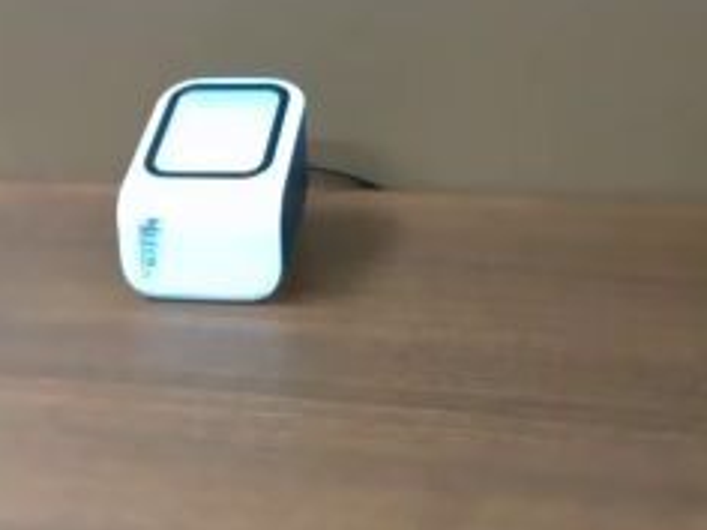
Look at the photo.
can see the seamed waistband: No.
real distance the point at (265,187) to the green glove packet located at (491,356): Not in view.
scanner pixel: (214,193)
